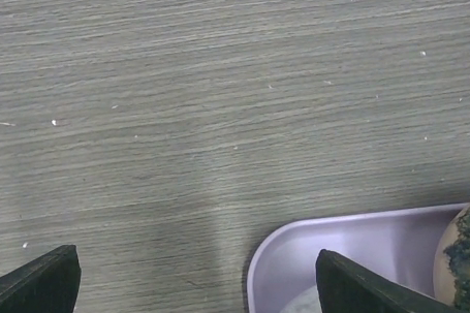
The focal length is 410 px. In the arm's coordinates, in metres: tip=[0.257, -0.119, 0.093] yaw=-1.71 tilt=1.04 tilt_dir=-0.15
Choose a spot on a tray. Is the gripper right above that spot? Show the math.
Tray: at (394, 244)
Where the gripper would land: (195, 262)
Error right in the picture: about 0.111 m
Error up in the picture: about 0.012 m
Picture right, in the arm's axes = (cos(yaw), sin(yaw)) = (cos(-1.71), sin(-1.71)) = (-0.139, -0.990)
Picture up, in the arm's axes = (-sin(yaw), cos(yaw)) = (0.990, -0.139)
Move = error right * picture right + error up * picture up = 0.111 * (-0.139, -0.990) + 0.012 * (0.990, -0.139) = (-0.004, -0.112) m
Goal = tip + move = (0.257, -0.119) + (-0.004, -0.112) = (0.253, -0.231) m
Length of the move = sqrt((-0.004)^2 + (-0.112)^2) = 0.112 m
Lined up (within 0.02 m)? 0.112 >= 0.02, so no
